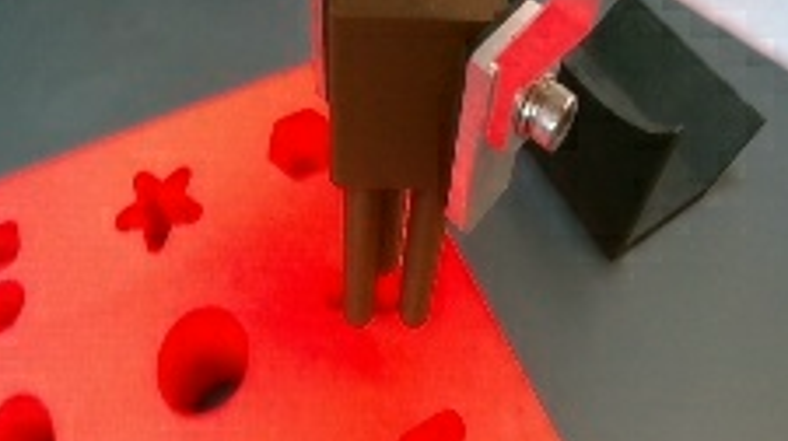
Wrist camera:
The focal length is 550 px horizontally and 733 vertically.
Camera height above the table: 24.2 cm
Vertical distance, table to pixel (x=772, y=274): 0.0 cm
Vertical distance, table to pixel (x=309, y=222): 4.9 cm
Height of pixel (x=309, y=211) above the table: 4.9 cm
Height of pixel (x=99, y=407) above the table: 4.9 cm
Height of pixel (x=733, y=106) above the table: 3.2 cm
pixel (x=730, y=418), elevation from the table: 0.0 cm
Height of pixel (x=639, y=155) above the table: 5.4 cm
